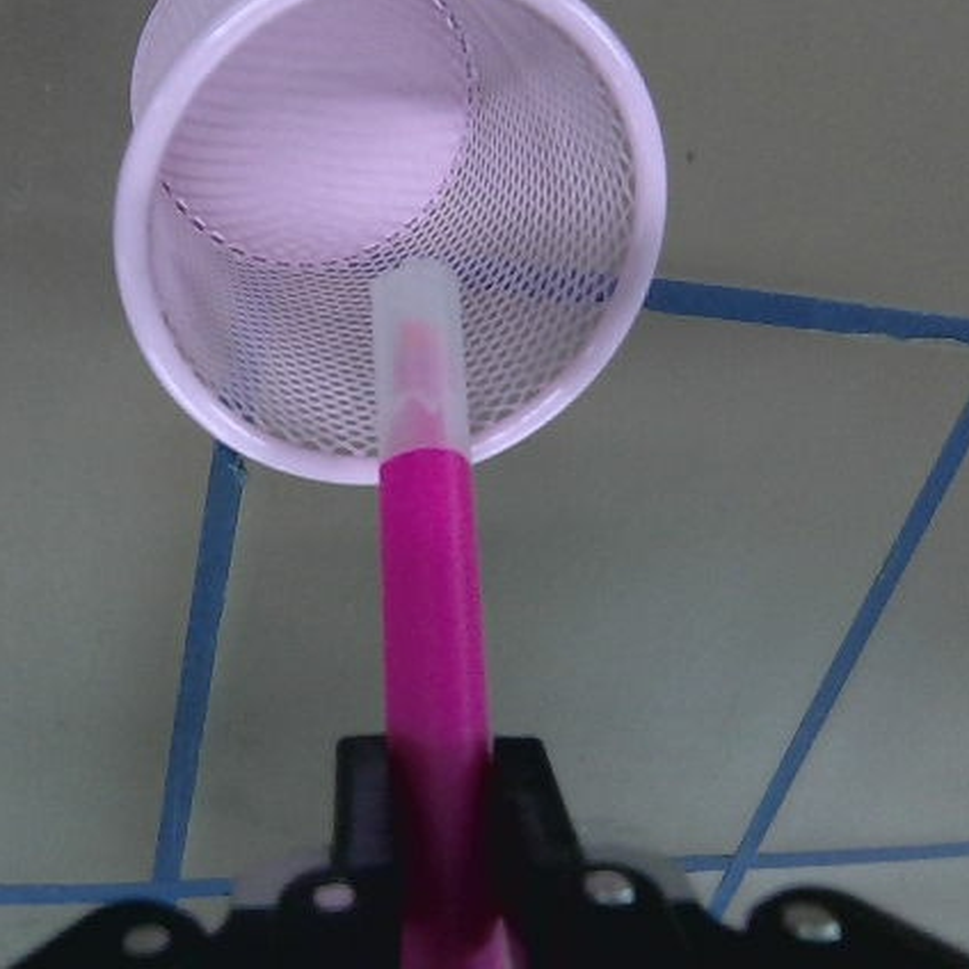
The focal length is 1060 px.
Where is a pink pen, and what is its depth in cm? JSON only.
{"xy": [439, 739], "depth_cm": 14.7}
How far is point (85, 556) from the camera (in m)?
0.306
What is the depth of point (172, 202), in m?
0.247
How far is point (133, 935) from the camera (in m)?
0.104
